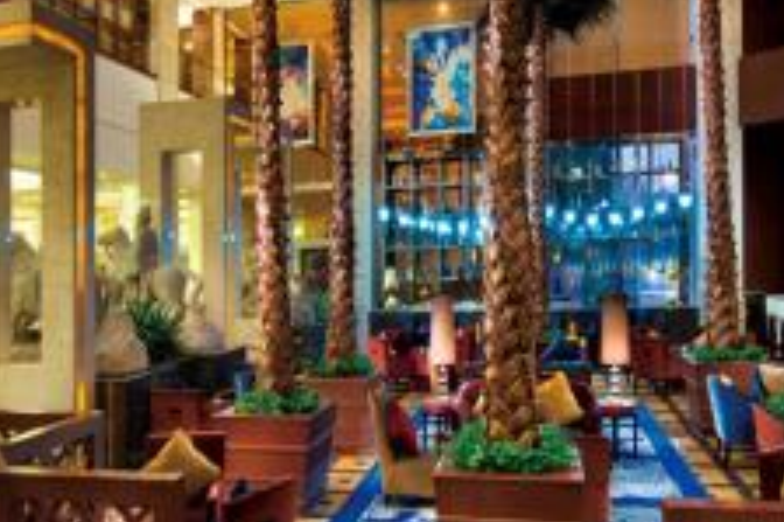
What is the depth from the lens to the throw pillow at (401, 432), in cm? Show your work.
Opposite edges: (394, 397), (404, 459)
Physical size across the view ≈ 41.7 cm
Size in pixels = √((404 - 394)² + (459 - 397)²) = 63 px
Focal length ≈ 800 px
Depth = focal length · physical size / size in pixels = 800 · 41.7 / 63 = 529.5 cm
